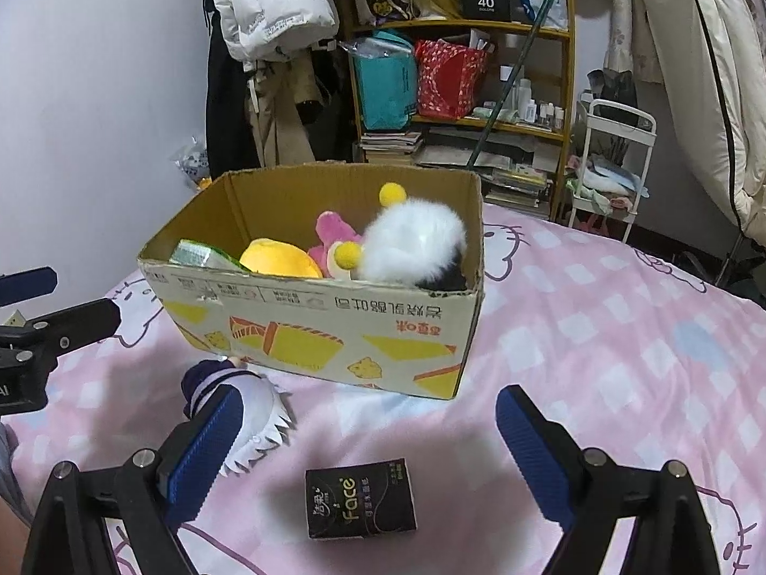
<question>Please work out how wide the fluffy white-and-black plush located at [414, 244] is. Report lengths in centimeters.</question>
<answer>Roughly 5.2 centimeters.</answer>
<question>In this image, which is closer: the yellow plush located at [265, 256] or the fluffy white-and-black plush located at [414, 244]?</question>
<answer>Closer: the fluffy white-and-black plush</answer>
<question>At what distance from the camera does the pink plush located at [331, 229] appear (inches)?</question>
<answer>About 11.4 inches from the camera.</answer>
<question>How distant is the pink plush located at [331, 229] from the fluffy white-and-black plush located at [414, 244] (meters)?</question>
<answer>Around 0.152 meters.</answer>
